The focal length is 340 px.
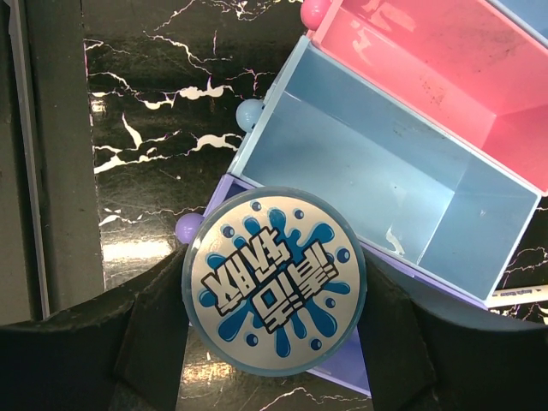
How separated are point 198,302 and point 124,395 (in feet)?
0.103

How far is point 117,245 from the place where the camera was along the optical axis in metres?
0.222

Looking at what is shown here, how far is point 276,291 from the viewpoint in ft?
0.347

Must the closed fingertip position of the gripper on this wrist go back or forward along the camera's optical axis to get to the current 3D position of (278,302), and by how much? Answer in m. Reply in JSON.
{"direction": "back", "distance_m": 0.044}

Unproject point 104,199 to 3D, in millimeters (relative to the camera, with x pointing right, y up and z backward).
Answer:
(-113, 7, -218)

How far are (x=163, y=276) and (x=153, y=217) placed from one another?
0.128m

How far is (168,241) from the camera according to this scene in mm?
228

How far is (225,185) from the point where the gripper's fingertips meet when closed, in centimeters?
3.9

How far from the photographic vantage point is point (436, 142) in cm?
19.5

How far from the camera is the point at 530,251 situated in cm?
28.8

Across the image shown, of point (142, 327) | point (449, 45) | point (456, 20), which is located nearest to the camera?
point (142, 327)

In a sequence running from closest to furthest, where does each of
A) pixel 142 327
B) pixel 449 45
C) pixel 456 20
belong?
pixel 142 327 → pixel 456 20 → pixel 449 45

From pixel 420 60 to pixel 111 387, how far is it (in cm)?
27.2

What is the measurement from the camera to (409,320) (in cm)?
8.7

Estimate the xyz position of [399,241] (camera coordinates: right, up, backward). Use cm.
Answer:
(9.4, -2.5, -25.8)

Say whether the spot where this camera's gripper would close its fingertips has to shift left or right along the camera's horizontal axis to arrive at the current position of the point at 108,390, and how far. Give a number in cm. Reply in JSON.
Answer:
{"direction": "left", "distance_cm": 3.5}

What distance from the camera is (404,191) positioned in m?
0.256

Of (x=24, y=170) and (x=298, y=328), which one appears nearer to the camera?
(x=298, y=328)

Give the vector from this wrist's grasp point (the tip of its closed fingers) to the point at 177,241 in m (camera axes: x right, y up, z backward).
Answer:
(-0.066, -0.002, -0.080)

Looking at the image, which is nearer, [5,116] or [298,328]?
[298,328]

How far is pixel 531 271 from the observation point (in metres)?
0.290

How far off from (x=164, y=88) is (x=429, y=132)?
0.549 ft

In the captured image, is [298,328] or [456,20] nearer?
[298,328]

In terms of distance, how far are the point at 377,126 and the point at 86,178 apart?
191 millimetres

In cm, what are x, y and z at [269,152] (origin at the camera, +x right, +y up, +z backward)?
(-0.6, 3.9, -23.2)

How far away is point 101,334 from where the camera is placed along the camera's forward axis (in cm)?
6.9
